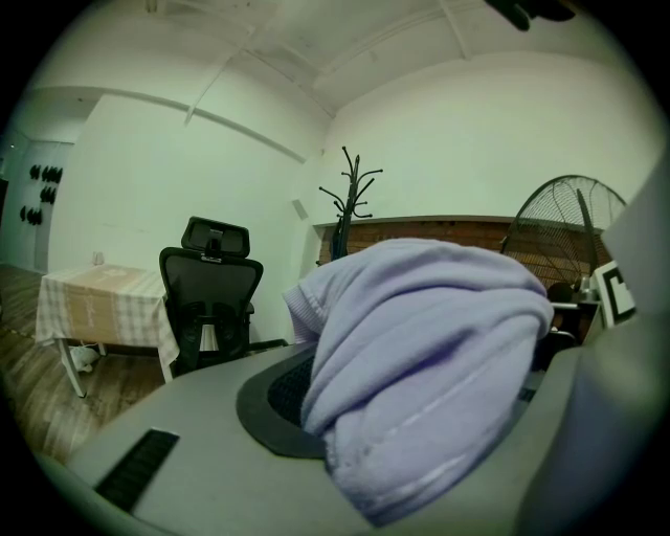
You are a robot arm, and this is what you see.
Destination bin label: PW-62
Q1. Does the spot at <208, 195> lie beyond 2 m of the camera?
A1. no

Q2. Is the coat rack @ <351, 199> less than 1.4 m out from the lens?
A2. yes

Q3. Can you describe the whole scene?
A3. A lavender garment is bunched up in the foreground over a pale surface. Behind it on the left are a black mesh office chair and a table with a checked cloth on a wood-look floor. A black coat rack stands near the corner of the white walls, and a large wire-caged fan is on the right.

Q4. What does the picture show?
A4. A fisheye view of a white-walled room with a bunched lavender garment in front, and an office chair, a covered table, a coat rack and a large fan behind it.

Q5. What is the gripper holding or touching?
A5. A bunched lavender garment, it appears.

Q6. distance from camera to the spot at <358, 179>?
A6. approx. 0.9 m

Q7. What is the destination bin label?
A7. The destination bin label is PW-62.

